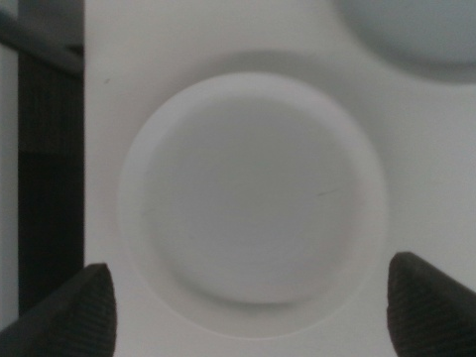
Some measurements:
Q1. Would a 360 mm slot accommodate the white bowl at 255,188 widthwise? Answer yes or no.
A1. Yes.

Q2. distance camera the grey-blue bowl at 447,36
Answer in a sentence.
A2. In this image, the depth of the grey-blue bowl at 447,36 is roughly 323 mm.

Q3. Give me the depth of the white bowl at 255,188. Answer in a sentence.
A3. The range from the camera to the white bowl at 255,188 is 332 mm.

